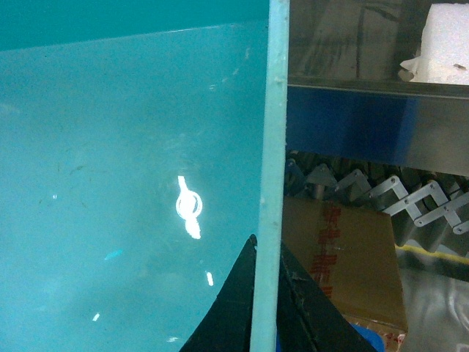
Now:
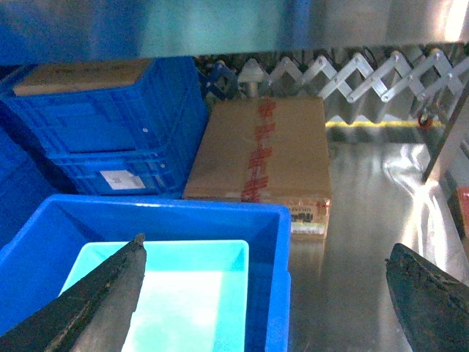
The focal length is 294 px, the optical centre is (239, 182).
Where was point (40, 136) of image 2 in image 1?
hidden
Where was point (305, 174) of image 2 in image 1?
[375, 295]
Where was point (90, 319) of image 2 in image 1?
on the gripper
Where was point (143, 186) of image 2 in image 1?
hidden
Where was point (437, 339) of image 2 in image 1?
on the gripper
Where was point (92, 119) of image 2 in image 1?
hidden
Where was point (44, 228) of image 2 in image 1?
hidden
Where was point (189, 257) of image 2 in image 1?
out of view
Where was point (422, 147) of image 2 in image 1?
out of view
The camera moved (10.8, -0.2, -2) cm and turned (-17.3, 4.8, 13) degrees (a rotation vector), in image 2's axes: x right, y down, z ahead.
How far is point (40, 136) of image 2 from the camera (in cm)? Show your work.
Match in image 1: hidden, so can't triangulate
Depth by eye ~ 67.5 cm
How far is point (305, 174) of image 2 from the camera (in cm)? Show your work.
Match in image 1: (375, 295)
Lens distortion: small
Without the rotation = (375, 295) rotated by (17.3, -4.8, -13) degrees = (351, 172)
Disparity in x = 351 - 305 = 46 px
Pixels from centre = 351 - 239 = 112 px
Depth = (focal length * move right - pixels from centre * move ahead) / disparity = (294 * 10.8 - 112 * (-2)) / 46 = (3175.2 - (-224)) / 46 = 3399.2 / 46 = 73.9 cm
